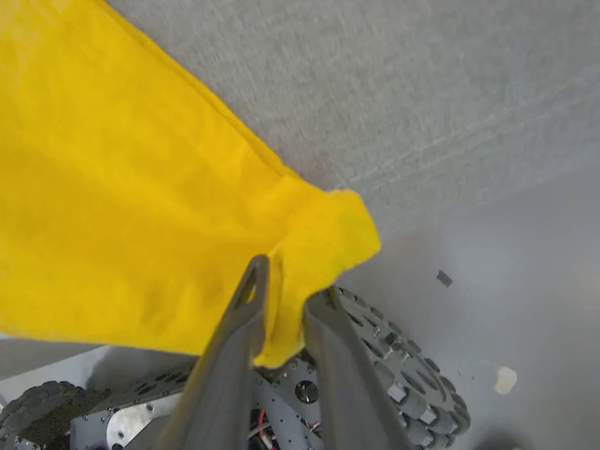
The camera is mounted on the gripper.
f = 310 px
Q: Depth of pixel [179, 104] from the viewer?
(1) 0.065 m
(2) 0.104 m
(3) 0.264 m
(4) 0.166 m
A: (2)
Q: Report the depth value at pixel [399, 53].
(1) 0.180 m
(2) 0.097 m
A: (2)
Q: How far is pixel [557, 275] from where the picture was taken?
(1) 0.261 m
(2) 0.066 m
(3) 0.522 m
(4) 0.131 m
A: (1)
